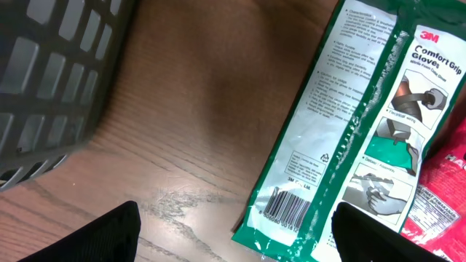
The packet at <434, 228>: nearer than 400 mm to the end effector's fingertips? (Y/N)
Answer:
Y
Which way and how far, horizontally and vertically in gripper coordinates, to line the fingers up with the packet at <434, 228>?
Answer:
right by 177 mm; down by 96 mm
